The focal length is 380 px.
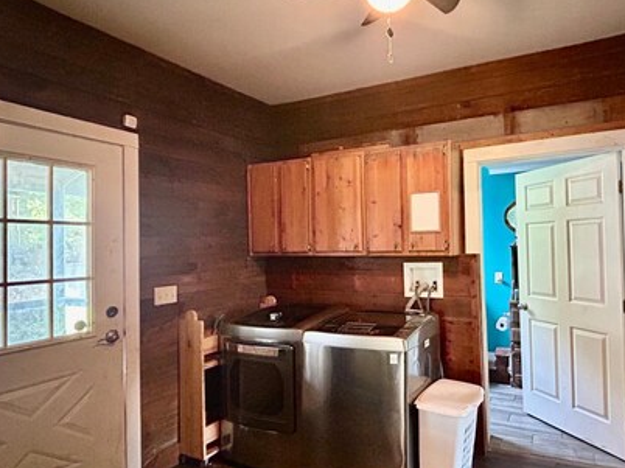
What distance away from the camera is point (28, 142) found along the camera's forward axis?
2125mm

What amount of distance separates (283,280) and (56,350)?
1.58m

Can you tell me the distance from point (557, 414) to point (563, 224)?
4.81 feet

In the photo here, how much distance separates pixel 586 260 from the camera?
2297mm

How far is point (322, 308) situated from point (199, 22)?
6.47 ft

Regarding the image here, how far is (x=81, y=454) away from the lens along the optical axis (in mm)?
2256

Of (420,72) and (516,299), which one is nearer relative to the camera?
(420,72)

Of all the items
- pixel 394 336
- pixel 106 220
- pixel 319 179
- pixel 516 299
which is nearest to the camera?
pixel 394 336

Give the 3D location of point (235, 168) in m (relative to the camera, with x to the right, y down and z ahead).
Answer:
(-0.56, -0.51, 3.20)

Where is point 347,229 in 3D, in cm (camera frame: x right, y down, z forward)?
(29, -3, 275)

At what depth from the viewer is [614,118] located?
2006 millimetres

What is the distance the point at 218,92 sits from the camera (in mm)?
3085

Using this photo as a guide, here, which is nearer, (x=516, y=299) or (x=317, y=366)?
(x=317, y=366)

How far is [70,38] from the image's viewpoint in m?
2.33

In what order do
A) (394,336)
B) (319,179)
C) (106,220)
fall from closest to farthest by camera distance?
1. (394,336)
2. (106,220)
3. (319,179)

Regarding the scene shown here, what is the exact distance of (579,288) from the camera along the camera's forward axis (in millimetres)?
2360

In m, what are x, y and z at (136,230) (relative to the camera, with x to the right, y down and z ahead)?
(-1.02, -0.01, 2.53)

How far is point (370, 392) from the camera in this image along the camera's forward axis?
2.01 m

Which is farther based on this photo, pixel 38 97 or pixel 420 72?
pixel 420 72

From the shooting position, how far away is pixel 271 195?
124 inches

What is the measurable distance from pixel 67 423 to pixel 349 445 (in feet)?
4.81

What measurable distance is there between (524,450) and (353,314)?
1525mm

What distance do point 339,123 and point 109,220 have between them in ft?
5.77
